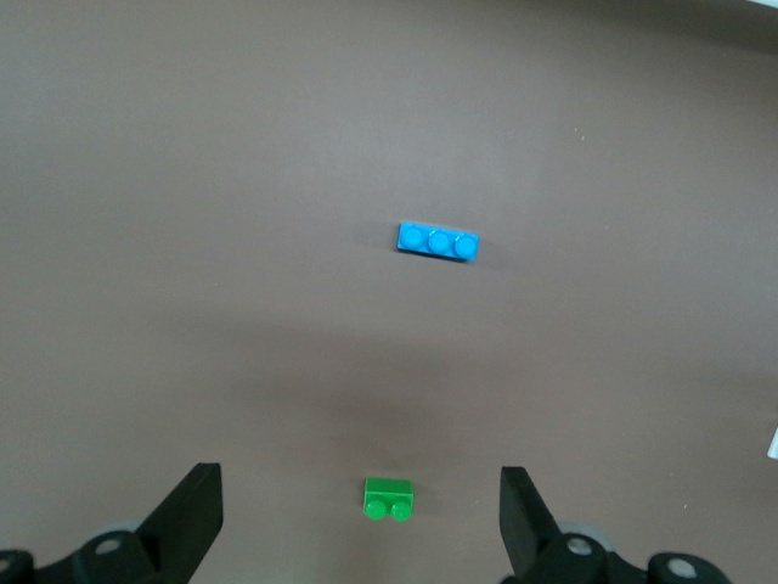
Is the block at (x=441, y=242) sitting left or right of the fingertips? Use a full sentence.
Relative to the end effector, the block at (x=441, y=242) falls on the right.
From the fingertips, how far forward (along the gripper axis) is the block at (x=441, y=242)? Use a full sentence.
For the fingertips to be even with the block at (x=441, y=242), the arm must advance 399 mm.
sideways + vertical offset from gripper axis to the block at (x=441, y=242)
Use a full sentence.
Aligning the claw with the block at (x=441, y=242) in the gripper's frame takes 67 mm to the right and 92 mm up.
